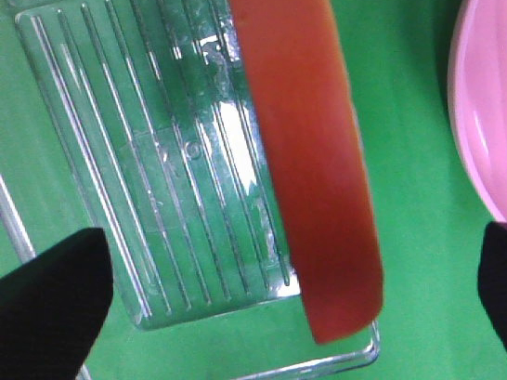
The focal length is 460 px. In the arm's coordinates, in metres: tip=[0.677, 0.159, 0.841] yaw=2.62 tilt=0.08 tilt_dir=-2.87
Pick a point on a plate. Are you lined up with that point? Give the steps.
Plate: at (484, 78)
Where the gripper would land: (295, 257)
Error right in the image ≈ 0.095 m
Error up in the image ≈ 0.030 m
Image right, in the arm's axes = (cos(yaw), sin(yaw)) = (cos(2.62), sin(2.62)) = (-0.867, 0.498)
Image up, in the arm's axes = (-sin(yaw), cos(yaw)) = (-0.498, -0.867)
Move = error right * image right + error up * image up = 0.095 * (-0.867, 0.498) + 0.030 * (-0.498, -0.867) = (-0.097, 0.021) m
New position = tip + move = (0.677, 0.159) + (-0.097, 0.021) = (0.580, 0.180) m
Distance to move = sqrt((-0.097)^2 + 0.021^2) = 0.099 m
Lined up (within 0.02 m)? 0.099 >= 0.02, so no
